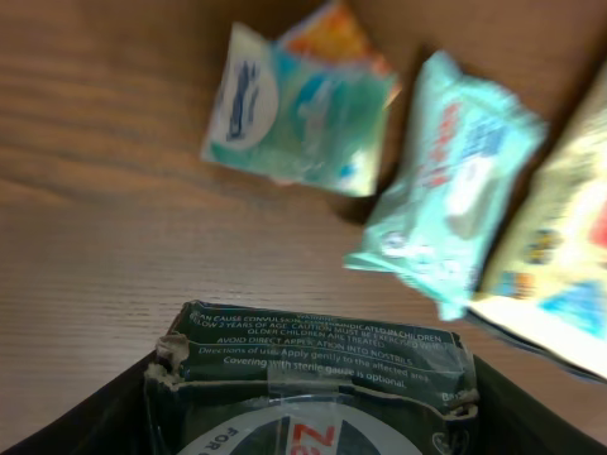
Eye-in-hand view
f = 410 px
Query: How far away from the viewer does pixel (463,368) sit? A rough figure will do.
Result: 8 cm
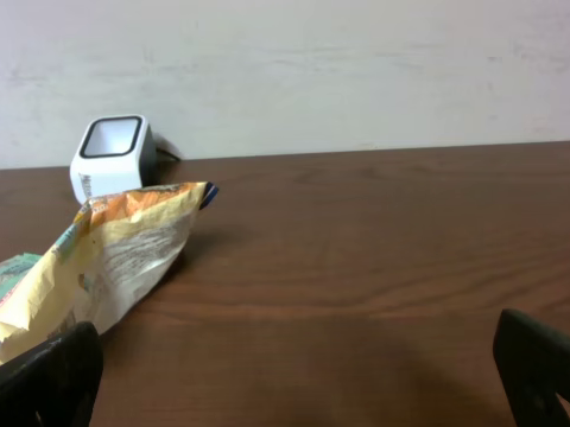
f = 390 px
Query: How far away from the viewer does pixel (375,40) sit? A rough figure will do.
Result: 52 cm
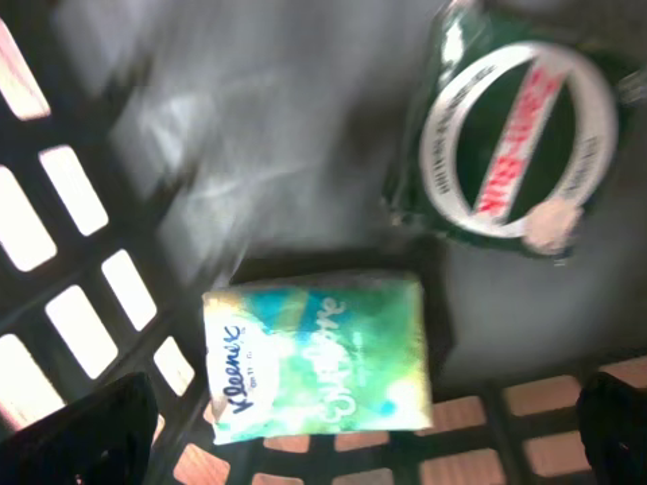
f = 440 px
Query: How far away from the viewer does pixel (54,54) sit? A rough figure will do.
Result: 14 cm
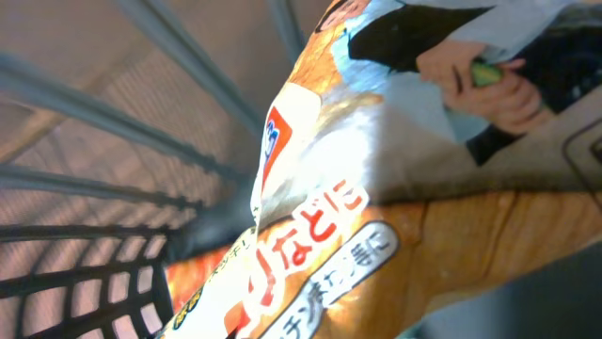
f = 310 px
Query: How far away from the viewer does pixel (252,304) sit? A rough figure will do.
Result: 6 cm
